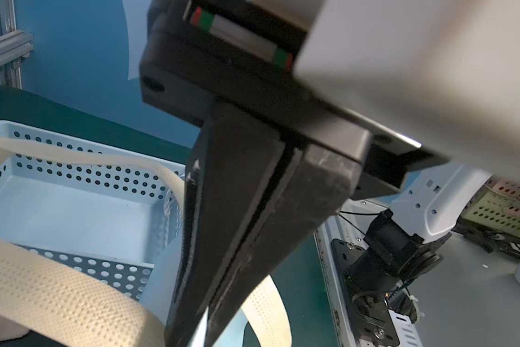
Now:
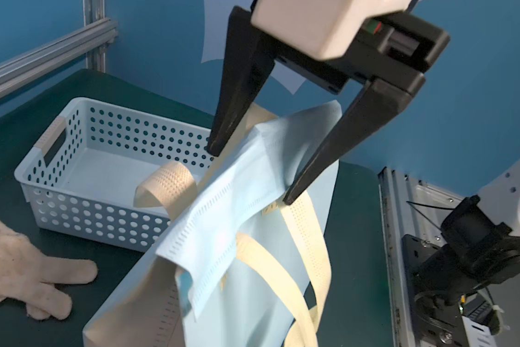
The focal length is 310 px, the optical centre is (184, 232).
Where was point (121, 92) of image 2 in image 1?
[43, 111]
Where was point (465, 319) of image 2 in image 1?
[391, 312]
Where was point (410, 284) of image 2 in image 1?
[344, 286]
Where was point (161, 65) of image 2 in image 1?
[86, 82]
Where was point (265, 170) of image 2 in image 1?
moved
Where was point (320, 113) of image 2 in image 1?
moved
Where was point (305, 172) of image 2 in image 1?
moved
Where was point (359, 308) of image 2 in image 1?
[305, 316]
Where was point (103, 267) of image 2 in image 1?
hidden
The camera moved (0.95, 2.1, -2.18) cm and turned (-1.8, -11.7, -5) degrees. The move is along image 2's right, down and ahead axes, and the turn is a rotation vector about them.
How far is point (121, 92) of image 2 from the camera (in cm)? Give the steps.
In image 1: (43, 111)
Lens distortion: small, but non-square pixels can throw off triangulation
Estimated depth ≈ 68.4 cm
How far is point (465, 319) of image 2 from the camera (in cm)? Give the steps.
In image 1: (391, 312)
Lens distortion: small, but non-square pixels can throw off triangulation
Estimated depth ≈ 45.2 cm
